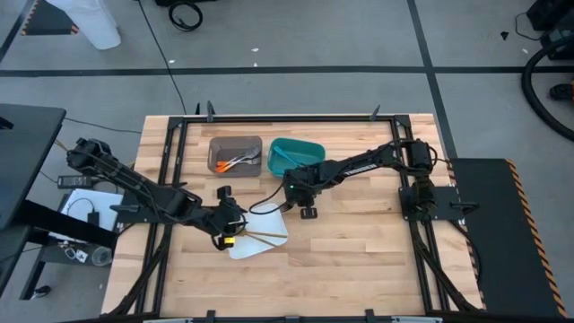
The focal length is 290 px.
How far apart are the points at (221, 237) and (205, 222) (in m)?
0.138
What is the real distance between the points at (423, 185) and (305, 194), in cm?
35.3
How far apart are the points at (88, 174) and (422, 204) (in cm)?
95.4
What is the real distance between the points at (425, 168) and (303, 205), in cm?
41.8
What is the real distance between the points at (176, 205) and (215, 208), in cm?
11.6
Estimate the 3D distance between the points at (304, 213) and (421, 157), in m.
0.408
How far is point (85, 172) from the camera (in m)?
0.692
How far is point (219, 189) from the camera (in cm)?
86.9
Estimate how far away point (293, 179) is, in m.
0.856
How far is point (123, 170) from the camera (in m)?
0.688
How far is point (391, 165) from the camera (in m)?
0.716
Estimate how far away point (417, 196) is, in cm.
89.9
